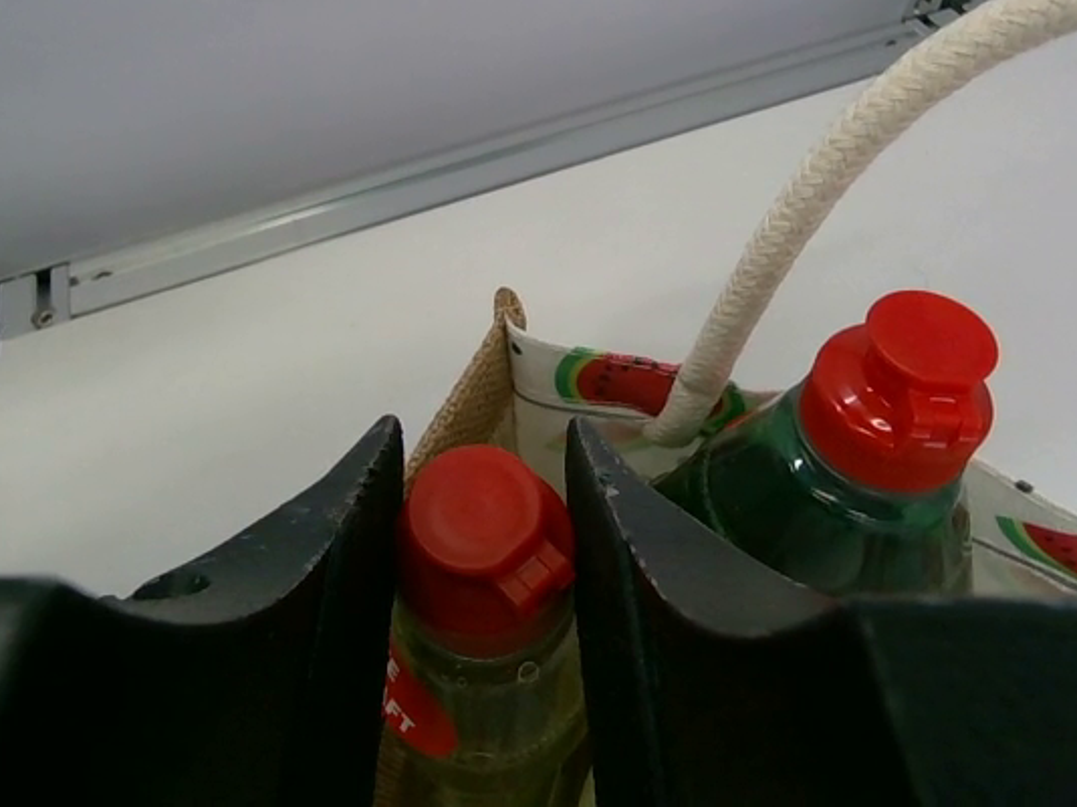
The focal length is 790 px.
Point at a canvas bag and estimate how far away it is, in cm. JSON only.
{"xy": [521, 388], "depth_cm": 20.8}
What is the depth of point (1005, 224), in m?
0.41
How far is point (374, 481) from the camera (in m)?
0.11
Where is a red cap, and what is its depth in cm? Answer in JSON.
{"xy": [894, 412], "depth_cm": 12.8}
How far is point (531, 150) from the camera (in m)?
0.49
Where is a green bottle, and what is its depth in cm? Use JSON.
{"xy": [835, 483], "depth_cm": 14.1}
